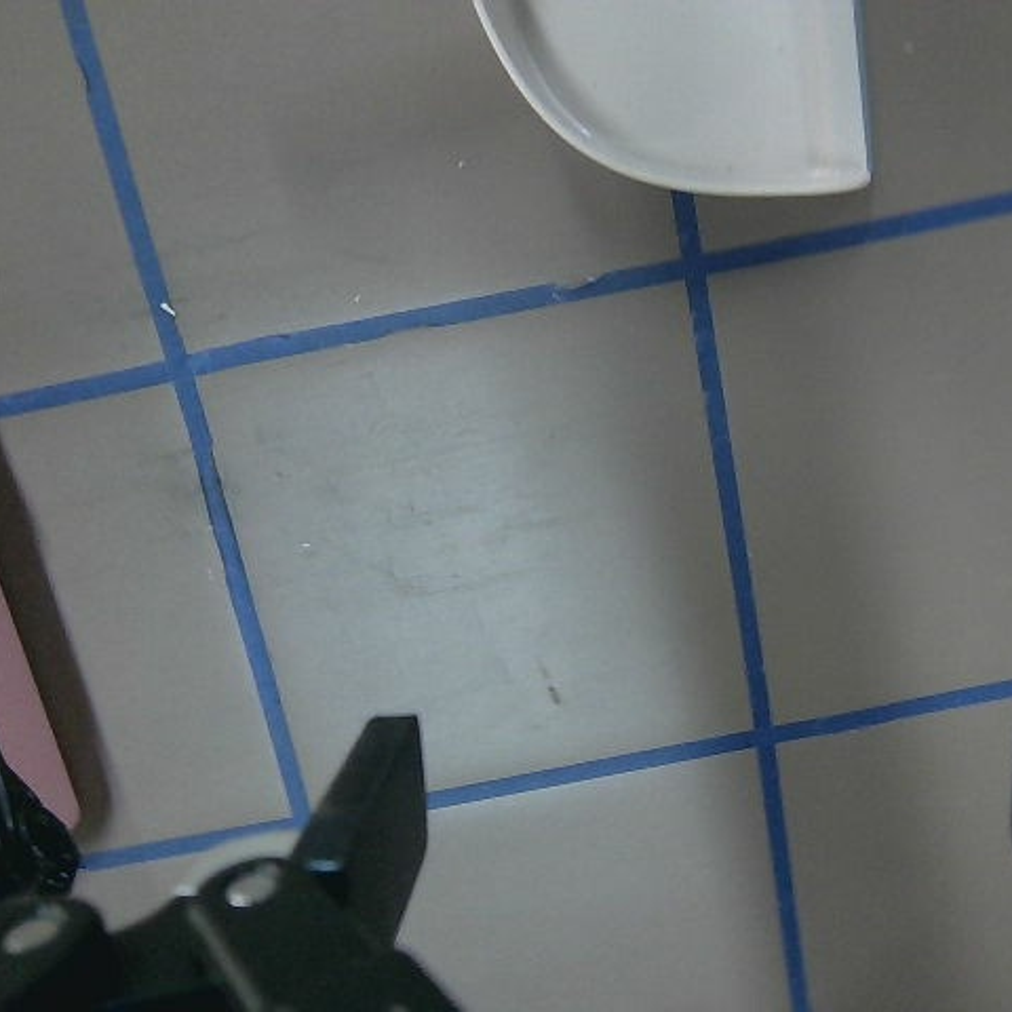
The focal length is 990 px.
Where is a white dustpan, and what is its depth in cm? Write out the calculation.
Location: (703, 95)
Endpoints: (526, 98), (863, 98)
Apparent size = 863 − 526 = 337 px
Real size ≈ 14.8 cm
Depth = focal length × real size / apparent size = 990 × 14.8 / 337 = 43.5 cm
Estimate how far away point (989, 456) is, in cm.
48.0
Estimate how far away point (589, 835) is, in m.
0.513
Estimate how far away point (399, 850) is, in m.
0.128
